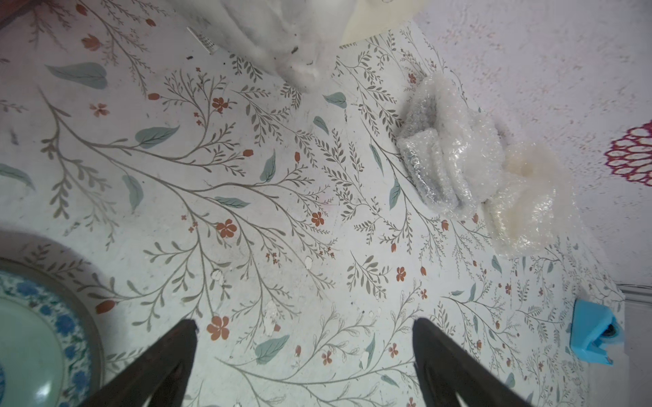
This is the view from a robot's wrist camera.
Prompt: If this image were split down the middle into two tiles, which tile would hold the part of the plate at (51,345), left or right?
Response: Left

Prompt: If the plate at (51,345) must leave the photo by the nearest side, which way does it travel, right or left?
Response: Left

